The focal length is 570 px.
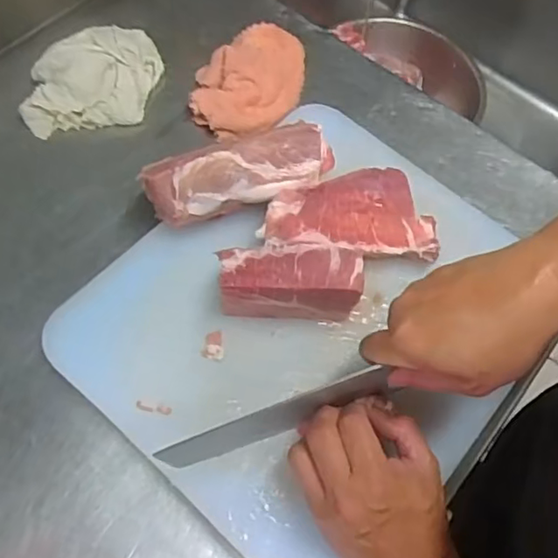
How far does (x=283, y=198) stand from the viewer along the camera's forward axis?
53.0cm

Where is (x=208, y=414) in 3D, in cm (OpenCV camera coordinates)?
(-5.9, 11.3, 48.0)

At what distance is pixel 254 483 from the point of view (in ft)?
1.487

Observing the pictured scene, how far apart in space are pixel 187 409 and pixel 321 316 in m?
0.143

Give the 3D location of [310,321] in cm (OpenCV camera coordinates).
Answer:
(2.8, 3.9, 52.4)

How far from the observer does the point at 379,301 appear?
53.7cm

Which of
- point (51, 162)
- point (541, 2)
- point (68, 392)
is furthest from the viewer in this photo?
point (541, 2)

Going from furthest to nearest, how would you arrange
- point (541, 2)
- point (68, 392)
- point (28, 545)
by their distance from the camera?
point (541, 2) → point (68, 392) → point (28, 545)

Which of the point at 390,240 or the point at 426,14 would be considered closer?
the point at 390,240

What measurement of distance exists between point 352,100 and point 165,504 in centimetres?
48.7

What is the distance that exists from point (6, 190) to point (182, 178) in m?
0.207

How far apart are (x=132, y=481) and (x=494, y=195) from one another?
474 millimetres

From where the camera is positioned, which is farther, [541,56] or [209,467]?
[541,56]

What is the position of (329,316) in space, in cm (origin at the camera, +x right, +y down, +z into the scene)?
(4.5, 3.4, 51.6)

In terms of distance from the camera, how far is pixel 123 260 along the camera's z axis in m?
0.523

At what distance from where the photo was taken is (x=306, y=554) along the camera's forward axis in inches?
17.26

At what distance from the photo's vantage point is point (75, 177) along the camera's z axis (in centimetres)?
60.2

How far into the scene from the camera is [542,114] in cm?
116.2

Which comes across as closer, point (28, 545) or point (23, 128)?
point (28, 545)

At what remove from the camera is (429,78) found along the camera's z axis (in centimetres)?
106.9

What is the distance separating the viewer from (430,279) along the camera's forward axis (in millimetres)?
385

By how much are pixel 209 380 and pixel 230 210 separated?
0.158 metres

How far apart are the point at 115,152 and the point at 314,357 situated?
0.313 meters
